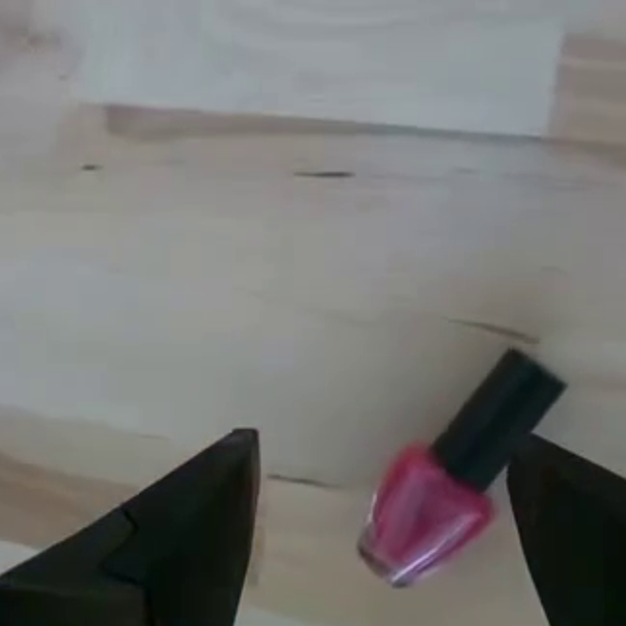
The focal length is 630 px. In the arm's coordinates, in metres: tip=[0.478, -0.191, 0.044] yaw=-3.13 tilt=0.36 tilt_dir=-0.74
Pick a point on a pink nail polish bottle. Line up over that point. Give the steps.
Pink nail polish bottle: pixel (433, 511)
Spot straight below the gripper: (421, 395)
Offset right in the picture ≈ 0.005 m
Offset up in the picture ≈ -0.024 m
Picture right, in the arm's axes = (cos(yaw), sin(yaw)) = (cos(-3.13), sin(-3.13)) = (-1.000, -0.012)
Picture up, in the arm's axes = (-sin(yaw), cos(yaw)) = (0.012, -1.000)
Move = offset right × picture right + offset up × picture up = 0.005 × (-1.000, -0.012) + (-0.024) × (0.012, -1.000) = (-0.005, 0.024) m
Target = tip + move = (0.478, -0.191) + (-0.005, 0.024) = (0.473, -0.167) m
Distance to move = √((-0.005)² + 0.024²) = 0.025 m
Lined up to begin with (within 0.02 m)? 0.025 ≥ 0.02, so no
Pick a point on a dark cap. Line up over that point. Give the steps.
Dark cap: pixel (507, 406)
Spot straight below the gripper: (421, 395)
Offset right in the picture ≈ 0.021 m
Offset up in the picture ≈ 0.002 m
Picture right, in the arm's axes = (cos(yaw), sin(yaw)) = (cos(-3.13), sin(-3.13)) = (-1.000, -0.012)
Picture up, in the arm's axes = (-sin(yaw), cos(yaw)) = (0.012, -1.000)
Move = offset right × picture right + offset up × picture up = 0.021 × (-1.000, -0.012) + 0.002 × (0.012, -1.000) = (-0.021, -0.002) m
Target = tip + move = (0.478, -0.191) + (-0.021, -0.002) = (0.457, -0.193) m
Distance to move = √((-0.021)² + (-0.002)²) = 0.021 m
Lined up to begin with (within 0.02 m)? 0.021 ≥ 0.02, so no
